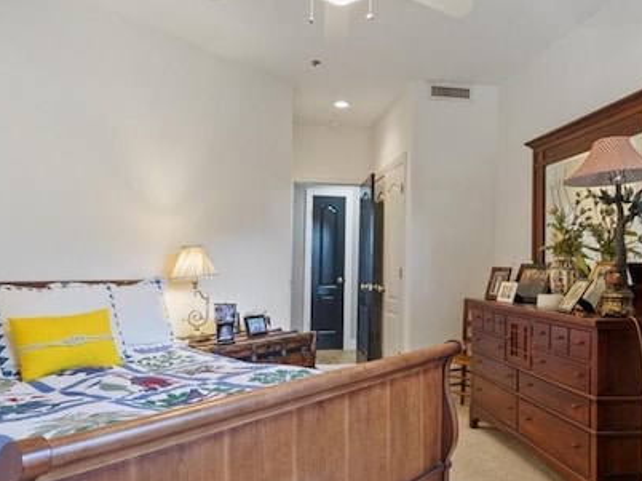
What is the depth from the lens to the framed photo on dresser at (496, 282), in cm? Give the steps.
Opposite edges: (502, 266), (493, 300)
Physical size across the line of sight: about 28.2 cm
Size in pixels = sqrt((502 - 493)^2 + (300 - 266)^2) = 35 px
Focal length: about 510 px
Distance from the camera = focal length * physical size / size in pixels = 510 * 28.2 / 35 = 410.9 cm
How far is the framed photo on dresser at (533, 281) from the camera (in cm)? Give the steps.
Opposite edges: (531, 264), (531, 304)
Physical size across the line of sight: about 26.3 cm
Size in pixels = 304 - 264 = 40 px
Distance from the camera = focal length * physical size / size in pixels = 510 * 26.3 / 40 = 335.3 cm
